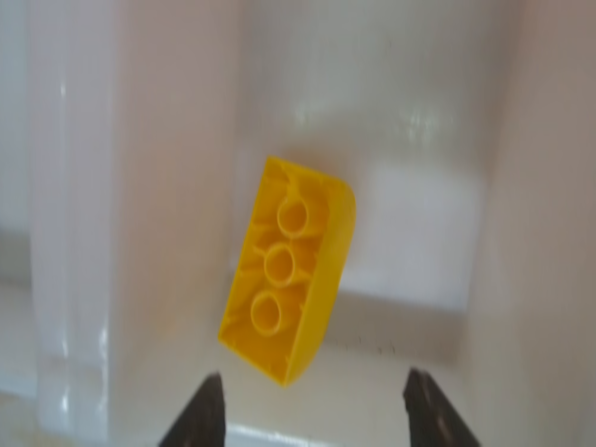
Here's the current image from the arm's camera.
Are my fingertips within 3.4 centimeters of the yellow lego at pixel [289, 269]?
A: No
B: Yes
A
